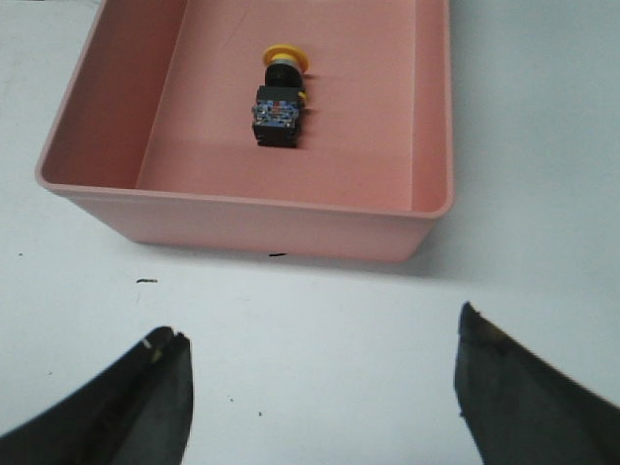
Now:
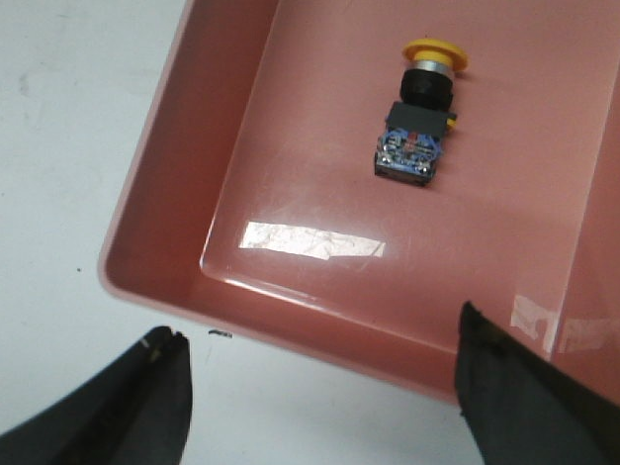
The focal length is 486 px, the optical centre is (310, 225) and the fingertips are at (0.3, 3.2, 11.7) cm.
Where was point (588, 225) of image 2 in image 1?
[417, 154]
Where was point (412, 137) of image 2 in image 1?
[276, 104]
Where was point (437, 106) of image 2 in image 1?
[291, 85]
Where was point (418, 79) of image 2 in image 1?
[274, 70]
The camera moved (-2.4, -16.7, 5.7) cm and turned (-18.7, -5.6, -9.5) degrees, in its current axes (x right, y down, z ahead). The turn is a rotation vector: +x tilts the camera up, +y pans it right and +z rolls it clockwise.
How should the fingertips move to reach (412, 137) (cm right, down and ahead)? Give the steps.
Match in image 1: (276, 104)
Lens distortion: small
Without the rotation = (276, 104) rotated by (18.7, 5.6, 9.5) degrees = (360, -87)
Parallax in y = -87 - 137 = -224 px
Pixels from centre = -87 - 225 = -312 px
Depth = (focal length · move down - pixels from centre · move ahead) / parallax = (486 · (-16.7) - (-312) · 5.7) / (-224) = (-8116.2 - (-1778.4)) / (-224) = -6337.8 / (-224) = 28.3 cm
Right of the camera = (x - centre x) · depth / focal length = (412 - 310) · 28.3 / 486 = 5.9 cm
Down from the camera = (y - centre y) · depth / focal length = (137 - 225) · 28.3 / 486 = -5.1 cm
From the fingertips = (right, down, depth) - fingertips = (5.9, -5.1, 28.3) - (0.3, 3.2, 11.7) = (5.6, -8.3, 16.6) cm
Between the fingers? no
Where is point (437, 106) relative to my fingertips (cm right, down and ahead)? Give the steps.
Match in image 1: (291, 85)
Lens distortion: small
Without the rotation = (291, 85) rotated by (18.7, 5.6, 9.5) degrees = (382, -110)
Parallax in y = -110 - 106 = -216 px
Pixels from centre = -110 - 225 = -335 px
Depth = (focal length · move down - pixels from centre · move ahead) / parallax = (486 · (-16.7) - (-335) · 5.7) / (-216) = (-8116.2 - (-1909.5)) / (-216) = -6206.7 / (-216) = 28.7 cm
Right of the camera = (x - centre x) · depth / focal length = (437 - 310) · 28.7 / 486 = 7.5 cm
Down from the camera = (y - centre y) · depth / focal length = (106 - 225) · 28.7 / 486 = -7.0 cm
From the fingertips = (right, down, depth) - fingertips = (7.5, -7.0, 28.7) - (0.3, 3.2, 11.7) = (7.2, -10.2, 17.0) cm
Between the fingers? no
